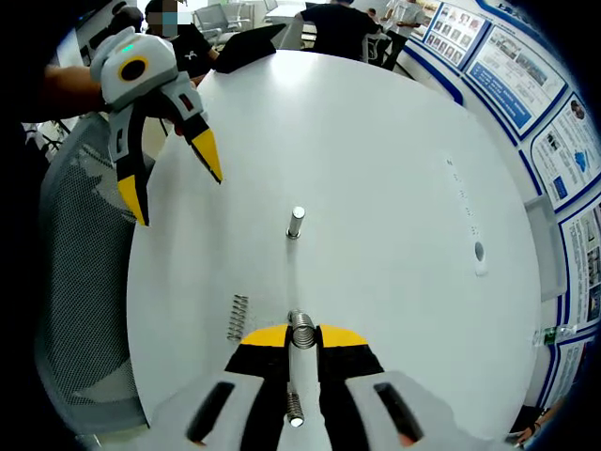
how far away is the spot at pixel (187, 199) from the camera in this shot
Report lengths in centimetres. Approx. 23.0cm
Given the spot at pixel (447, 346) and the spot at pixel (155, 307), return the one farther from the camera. The spot at pixel (447, 346)
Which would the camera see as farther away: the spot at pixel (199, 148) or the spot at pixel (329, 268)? The spot at pixel (329, 268)
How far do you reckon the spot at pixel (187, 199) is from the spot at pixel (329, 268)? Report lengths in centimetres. Approx. 20.4cm
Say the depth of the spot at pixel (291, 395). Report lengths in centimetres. Approx. 16.7cm
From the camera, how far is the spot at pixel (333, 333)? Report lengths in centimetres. Approx. 9.6cm
